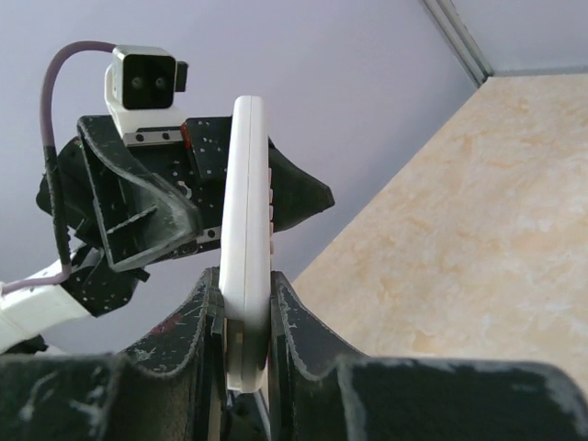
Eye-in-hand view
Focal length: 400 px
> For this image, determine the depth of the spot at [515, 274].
48.8 centimeters
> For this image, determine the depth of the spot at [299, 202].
26.4 centimeters
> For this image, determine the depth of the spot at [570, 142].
56.3 centimeters
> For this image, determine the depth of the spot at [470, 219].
59.1 centimeters
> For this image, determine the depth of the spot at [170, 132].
28.2 centimeters
